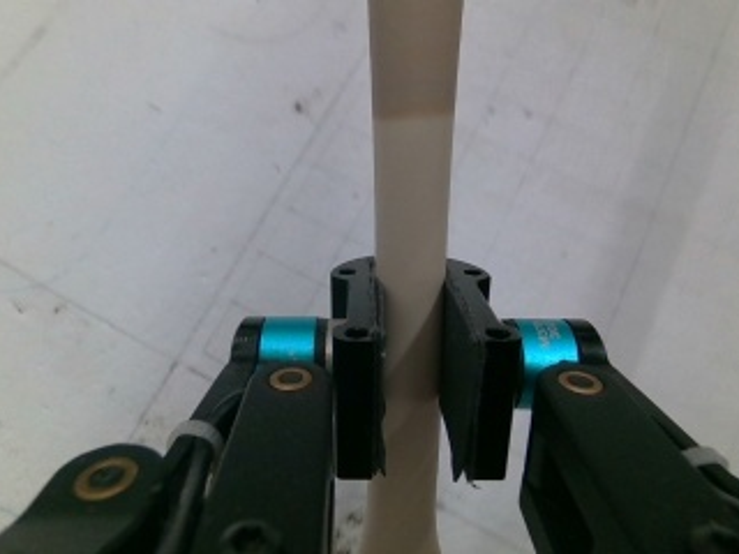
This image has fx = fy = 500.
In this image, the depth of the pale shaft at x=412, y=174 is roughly 84 mm.
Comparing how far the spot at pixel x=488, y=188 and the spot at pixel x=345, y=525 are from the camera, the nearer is the spot at pixel x=345, y=525.
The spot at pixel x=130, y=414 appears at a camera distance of 162 mm.
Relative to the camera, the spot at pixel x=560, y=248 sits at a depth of 178 mm.
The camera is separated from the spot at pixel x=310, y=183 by 184 mm.
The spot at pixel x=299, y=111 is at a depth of 192 mm.
